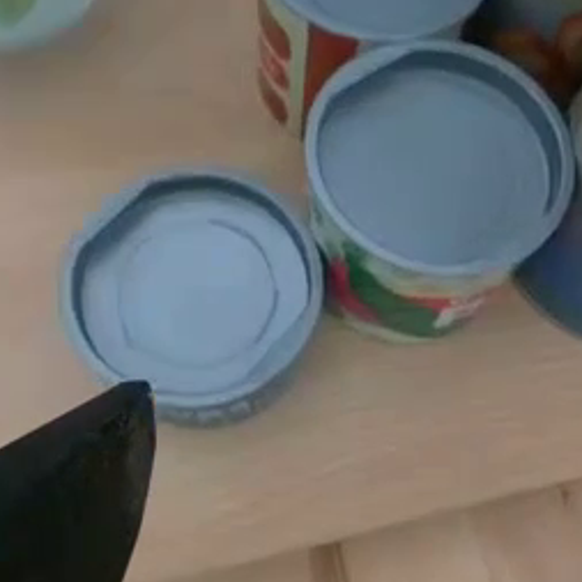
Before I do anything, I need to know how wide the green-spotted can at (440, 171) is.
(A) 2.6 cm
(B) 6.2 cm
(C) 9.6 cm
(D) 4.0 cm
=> (B) 6.2 cm
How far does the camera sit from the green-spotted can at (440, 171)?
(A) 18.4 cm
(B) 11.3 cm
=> (A) 18.4 cm
